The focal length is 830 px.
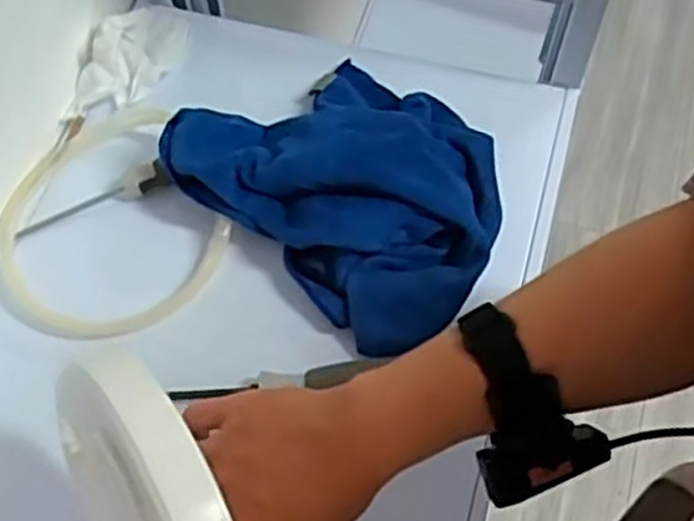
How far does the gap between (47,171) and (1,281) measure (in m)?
0.103

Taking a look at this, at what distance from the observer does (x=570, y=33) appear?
0.662 meters

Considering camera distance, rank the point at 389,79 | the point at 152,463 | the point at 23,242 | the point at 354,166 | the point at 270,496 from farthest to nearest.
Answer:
the point at 389,79 > the point at 23,242 > the point at 354,166 > the point at 270,496 > the point at 152,463

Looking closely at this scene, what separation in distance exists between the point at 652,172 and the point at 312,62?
1.345m

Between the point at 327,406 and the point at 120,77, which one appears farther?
the point at 120,77

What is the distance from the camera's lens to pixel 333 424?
0.449m

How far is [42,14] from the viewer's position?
0.723m

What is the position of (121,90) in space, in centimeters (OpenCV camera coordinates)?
(-19.3, -14.5, 70.3)

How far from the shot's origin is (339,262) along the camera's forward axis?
60.0 cm

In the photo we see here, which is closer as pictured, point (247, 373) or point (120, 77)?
point (247, 373)

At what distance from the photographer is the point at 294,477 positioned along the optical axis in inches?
17.71

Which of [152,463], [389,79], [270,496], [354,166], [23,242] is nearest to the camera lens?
[152,463]

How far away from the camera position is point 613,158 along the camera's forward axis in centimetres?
185.4

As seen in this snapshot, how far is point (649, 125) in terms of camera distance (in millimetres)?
1822

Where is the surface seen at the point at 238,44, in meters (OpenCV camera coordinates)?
(-0.099, -0.197, 0.755)

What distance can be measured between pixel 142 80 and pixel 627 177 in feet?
4.665

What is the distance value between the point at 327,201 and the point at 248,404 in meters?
0.172

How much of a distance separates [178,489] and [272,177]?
0.960ft

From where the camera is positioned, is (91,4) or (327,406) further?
(91,4)

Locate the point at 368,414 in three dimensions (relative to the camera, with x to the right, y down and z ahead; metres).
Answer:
(0.011, 0.082, 0.446)

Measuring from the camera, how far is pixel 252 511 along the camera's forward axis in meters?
0.451

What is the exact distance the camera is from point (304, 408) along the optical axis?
0.456 metres

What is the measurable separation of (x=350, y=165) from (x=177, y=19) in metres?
0.270
